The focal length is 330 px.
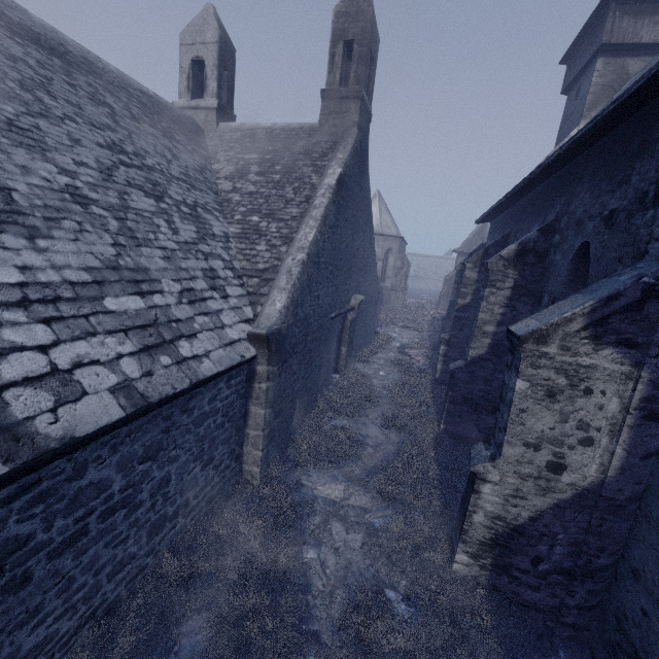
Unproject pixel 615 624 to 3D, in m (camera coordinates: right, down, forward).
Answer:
(3.42, 3.53, 3.94)

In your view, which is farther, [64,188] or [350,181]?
[350,181]

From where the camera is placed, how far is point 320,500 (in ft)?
20.8

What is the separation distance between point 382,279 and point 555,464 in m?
31.0

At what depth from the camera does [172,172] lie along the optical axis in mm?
7758

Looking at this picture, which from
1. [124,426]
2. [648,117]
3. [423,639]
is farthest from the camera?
[648,117]

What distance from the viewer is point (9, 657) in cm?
278

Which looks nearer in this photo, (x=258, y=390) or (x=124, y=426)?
(x=124, y=426)

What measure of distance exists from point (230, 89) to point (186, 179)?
7341 millimetres

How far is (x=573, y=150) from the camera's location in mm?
6188

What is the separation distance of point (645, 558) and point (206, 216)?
9172mm

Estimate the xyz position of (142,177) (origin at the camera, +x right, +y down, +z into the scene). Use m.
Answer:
(-3.69, -3.00, 6.50)

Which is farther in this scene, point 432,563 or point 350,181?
point 350,181

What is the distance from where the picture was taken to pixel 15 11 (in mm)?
6926

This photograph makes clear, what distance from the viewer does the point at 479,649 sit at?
12.8ft

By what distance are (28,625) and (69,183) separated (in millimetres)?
5166

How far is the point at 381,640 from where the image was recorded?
12.7 ft

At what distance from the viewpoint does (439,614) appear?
14.1ft

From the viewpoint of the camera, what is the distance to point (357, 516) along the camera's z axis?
606 centimetres

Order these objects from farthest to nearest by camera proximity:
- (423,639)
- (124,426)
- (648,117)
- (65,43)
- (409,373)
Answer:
(409,373) > (65,43) > (648,117) > (423,639) > (124,426)

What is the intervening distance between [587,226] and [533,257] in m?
1.93

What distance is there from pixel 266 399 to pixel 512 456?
3.95 m

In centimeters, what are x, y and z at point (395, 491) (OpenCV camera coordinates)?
(132, 322, 654)
